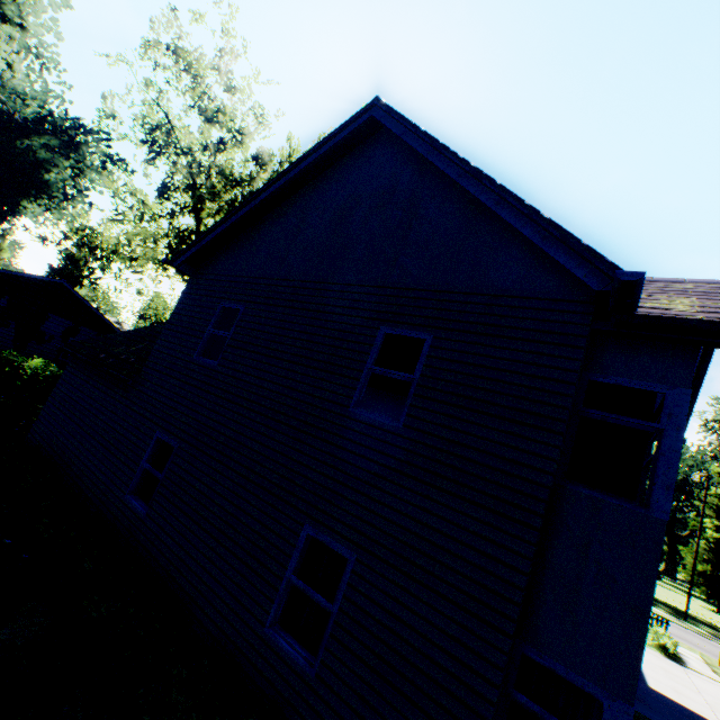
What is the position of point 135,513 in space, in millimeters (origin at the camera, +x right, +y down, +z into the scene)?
(-4917, 3364, 7887)

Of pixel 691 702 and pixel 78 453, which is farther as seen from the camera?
pixel 691 702

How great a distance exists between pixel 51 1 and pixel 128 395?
27.3 meters

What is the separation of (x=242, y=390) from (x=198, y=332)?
2764 mm

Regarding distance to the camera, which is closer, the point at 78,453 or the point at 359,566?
the point at 359,566

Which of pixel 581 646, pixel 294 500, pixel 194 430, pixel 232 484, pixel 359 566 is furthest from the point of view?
pixel 194 430

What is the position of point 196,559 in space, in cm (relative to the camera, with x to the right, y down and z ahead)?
(-298, 363, 655)

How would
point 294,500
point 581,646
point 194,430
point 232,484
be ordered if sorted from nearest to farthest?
point 581,646
point 294,500
point 232,484
point 194,430

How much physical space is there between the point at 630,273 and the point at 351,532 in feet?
15.9

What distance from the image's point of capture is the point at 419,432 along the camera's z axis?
5.35 meters

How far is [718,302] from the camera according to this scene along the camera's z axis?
16.2 feet

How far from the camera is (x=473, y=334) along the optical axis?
5500mm

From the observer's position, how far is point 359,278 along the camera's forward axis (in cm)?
716

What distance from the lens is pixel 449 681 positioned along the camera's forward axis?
160 inches

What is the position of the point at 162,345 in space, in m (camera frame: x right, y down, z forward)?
(-5.48, -0.39, 9.99)

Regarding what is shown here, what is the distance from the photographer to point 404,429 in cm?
548

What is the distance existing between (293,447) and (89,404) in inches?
325

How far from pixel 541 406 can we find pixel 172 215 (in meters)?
30.3

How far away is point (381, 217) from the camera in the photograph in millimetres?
7500

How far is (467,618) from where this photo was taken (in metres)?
4.20

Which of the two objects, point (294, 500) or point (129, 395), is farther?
point (129, 395)

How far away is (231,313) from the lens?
11.8 m

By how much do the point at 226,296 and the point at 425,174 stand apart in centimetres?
560
